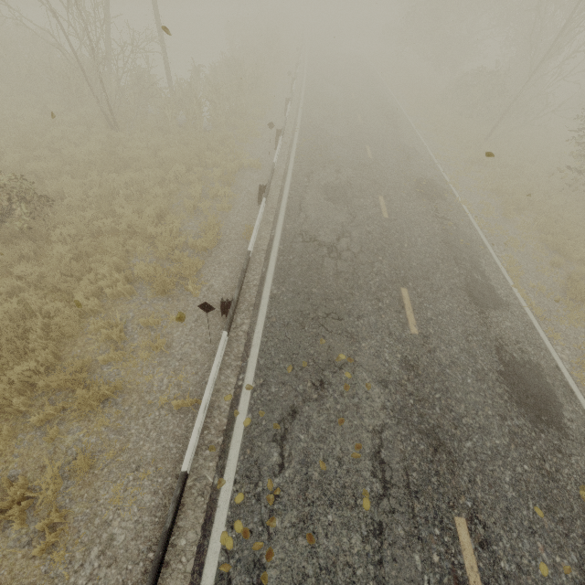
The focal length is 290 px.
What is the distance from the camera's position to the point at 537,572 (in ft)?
13.9

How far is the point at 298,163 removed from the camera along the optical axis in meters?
12.7

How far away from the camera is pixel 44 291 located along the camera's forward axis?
22.9 ft

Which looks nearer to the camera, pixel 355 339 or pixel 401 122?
pixel 355 339

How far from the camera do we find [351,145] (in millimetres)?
14570

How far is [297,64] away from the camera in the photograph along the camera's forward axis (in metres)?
23.3

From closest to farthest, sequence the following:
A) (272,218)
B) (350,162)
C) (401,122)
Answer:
1. (272,218)
2. (350,162)
3. (401,122)

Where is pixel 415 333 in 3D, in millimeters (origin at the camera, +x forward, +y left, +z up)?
(6930, -2913, -964)

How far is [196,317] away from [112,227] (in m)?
4.32

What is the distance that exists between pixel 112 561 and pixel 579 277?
13409 millimetres

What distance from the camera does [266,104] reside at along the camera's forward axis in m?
18.2

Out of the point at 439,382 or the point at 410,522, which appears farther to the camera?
the point at 439,382

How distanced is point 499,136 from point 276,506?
25016 mm

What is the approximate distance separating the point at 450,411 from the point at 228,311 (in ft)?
16.8

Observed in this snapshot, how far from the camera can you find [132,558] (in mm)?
3990

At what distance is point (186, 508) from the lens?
440cm

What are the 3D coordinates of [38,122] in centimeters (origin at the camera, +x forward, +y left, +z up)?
(1241, 1076, 719)

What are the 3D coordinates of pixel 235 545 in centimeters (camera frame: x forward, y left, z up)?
(408, 80, -352)

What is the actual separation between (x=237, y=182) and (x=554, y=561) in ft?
40.4

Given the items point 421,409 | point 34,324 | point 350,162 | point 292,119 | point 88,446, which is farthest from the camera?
point 292,119

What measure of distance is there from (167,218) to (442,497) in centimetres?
877

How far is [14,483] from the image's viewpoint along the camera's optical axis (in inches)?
160

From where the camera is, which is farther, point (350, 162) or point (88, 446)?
point (350, 162)
